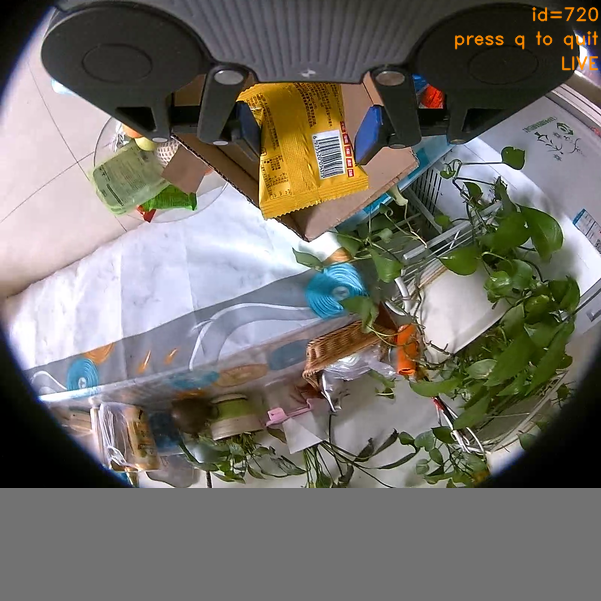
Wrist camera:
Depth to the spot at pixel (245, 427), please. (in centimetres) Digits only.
52.9
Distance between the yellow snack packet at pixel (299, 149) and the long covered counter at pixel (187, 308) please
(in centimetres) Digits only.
46.3
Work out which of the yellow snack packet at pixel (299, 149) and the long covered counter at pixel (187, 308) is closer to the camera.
yellow snack packet
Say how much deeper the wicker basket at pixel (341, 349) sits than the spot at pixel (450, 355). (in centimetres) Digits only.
11.2
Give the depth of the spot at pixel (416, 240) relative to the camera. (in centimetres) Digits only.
40.6
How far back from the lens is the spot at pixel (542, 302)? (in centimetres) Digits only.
26.9
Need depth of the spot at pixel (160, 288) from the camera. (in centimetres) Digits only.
51.6
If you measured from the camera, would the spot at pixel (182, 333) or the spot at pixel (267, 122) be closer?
spot at pixel (267, 122)
